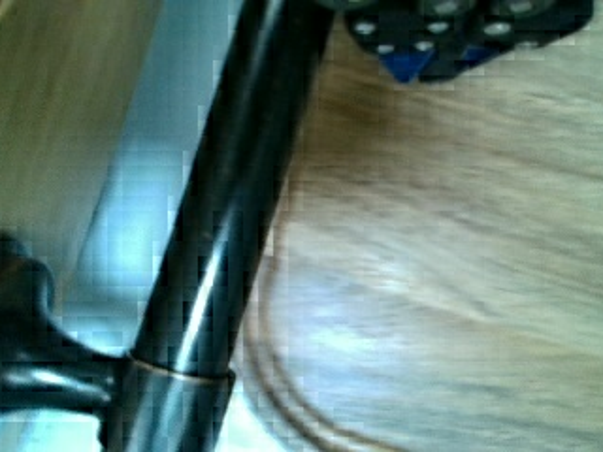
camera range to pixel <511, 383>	0.20 m
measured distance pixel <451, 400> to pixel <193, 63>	0.15 m
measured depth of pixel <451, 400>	0.20 m
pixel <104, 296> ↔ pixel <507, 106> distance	0.16 m
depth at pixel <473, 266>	0.20 m
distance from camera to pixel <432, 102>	0.21 m
